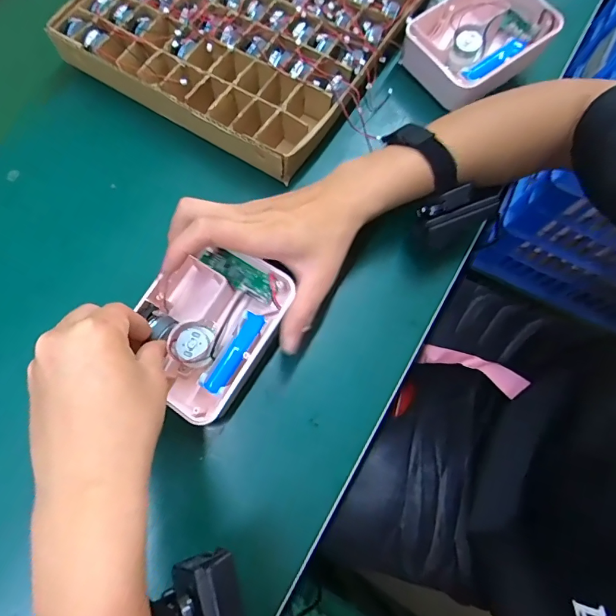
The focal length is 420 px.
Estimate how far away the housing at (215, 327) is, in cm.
33.3
